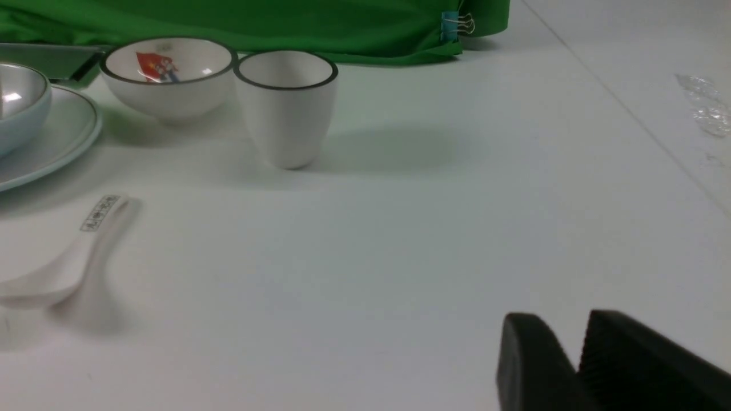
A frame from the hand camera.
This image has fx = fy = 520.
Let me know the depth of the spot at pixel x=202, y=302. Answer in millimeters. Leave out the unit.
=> 300
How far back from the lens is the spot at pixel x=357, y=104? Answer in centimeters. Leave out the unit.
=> 53.9
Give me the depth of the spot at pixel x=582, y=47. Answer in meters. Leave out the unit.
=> 0.733
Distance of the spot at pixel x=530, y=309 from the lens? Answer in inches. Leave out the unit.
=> 12.2
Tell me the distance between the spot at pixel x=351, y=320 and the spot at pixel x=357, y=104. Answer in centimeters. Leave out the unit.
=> 30.0
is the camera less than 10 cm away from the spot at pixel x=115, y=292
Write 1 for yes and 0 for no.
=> 0
